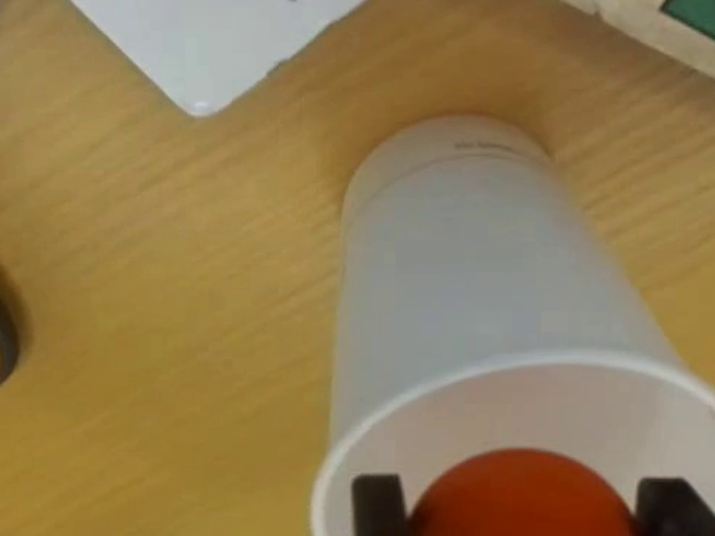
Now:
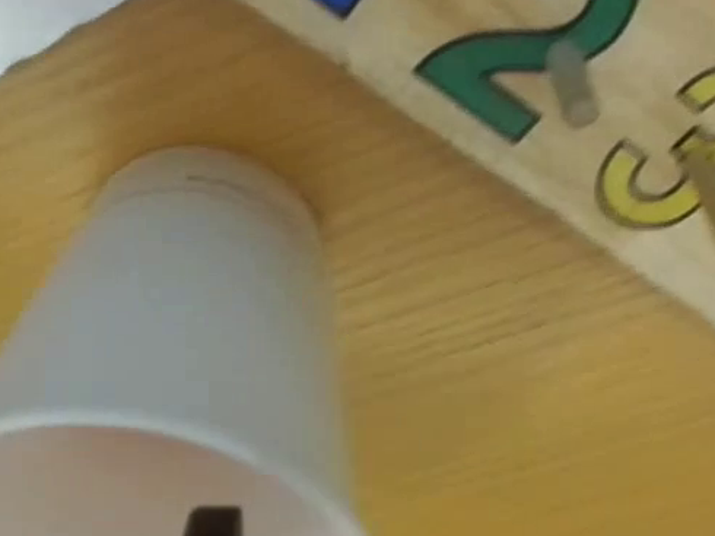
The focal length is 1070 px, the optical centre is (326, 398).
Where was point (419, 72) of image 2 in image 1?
[664, 9]
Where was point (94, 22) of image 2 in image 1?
[340, 16]
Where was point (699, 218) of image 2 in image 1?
out of view
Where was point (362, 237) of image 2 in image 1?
[584, 167]
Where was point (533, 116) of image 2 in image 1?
out of view
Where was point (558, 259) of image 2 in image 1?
out of view
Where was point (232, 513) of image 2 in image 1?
on the gripper
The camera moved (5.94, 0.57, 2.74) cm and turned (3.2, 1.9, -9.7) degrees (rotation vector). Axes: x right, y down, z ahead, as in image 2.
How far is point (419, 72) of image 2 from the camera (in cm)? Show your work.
Same point in image 1: (664, 9)
Lens distortion: small
Corrected for the turn = (664, 9) rotated by (-3.2, -1.9, 9.7) degrees = (674, 136)
Shift in x = 674 - 419 = 255 px
Pixels from centre = 674 - 326 = 348 px
Depth = (focal length * move right - pixels from centre * move ahead) / shift = (1070 * 5.94 - 348 * 2.74) / 255 = (6355.8 - 953.52) / 255 = 5402.28 / 255 = 21.2 cm
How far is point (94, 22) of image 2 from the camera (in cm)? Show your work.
Same point in image 1: (340, 16)
Lens distortion: small
Corrected for the turn = (340, 16) rotated by (-3.2, -1.9, 9.7) degrees = (363, 87)
Shift in x = 363 - 94 = 269 px
Pixels from centre = 363 - 326 = 37 px
Depth = (focal length * move right - pixels from centre * move ahead) / shift = (1070 * 5.94 - 37 * 2.74) / 269 = (6355.8 - 101.38) / 269 = 6254.42 / 269 = 23.3 cm
